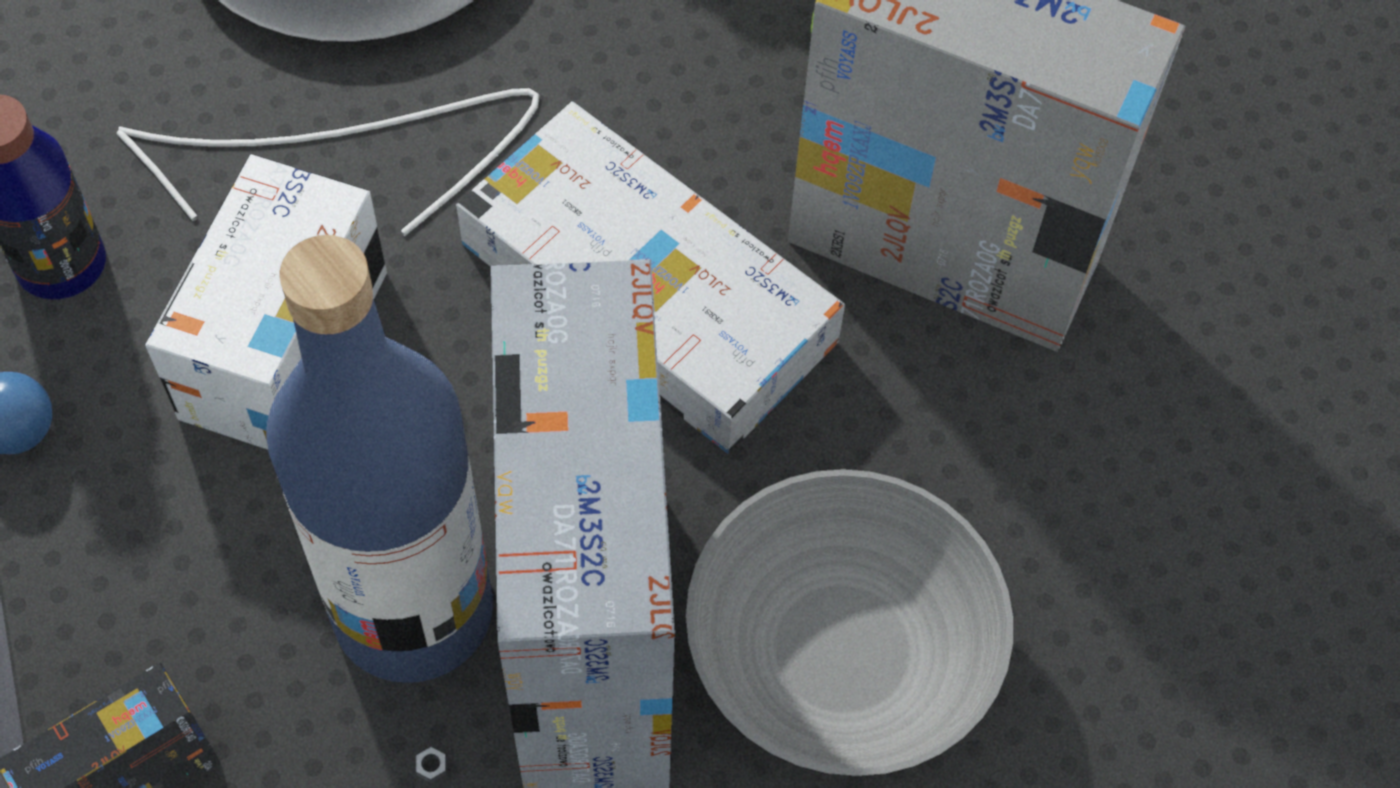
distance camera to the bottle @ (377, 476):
76.7cm
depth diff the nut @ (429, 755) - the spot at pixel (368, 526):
13.2cm
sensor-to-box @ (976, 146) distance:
92.2cm
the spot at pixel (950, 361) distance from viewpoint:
102.9cm
